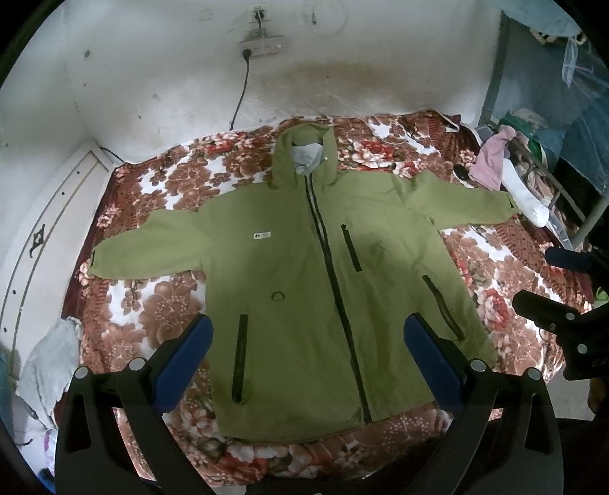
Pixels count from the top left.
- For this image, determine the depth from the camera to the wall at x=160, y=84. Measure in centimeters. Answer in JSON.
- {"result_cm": 67.1}
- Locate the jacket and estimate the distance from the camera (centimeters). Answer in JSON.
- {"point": [304, 289], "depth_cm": 54.7}
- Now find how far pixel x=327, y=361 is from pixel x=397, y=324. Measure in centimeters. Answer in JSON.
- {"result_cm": 17.5}
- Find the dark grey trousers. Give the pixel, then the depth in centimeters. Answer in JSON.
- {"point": null, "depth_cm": null}
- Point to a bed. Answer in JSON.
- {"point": [160, 305]}
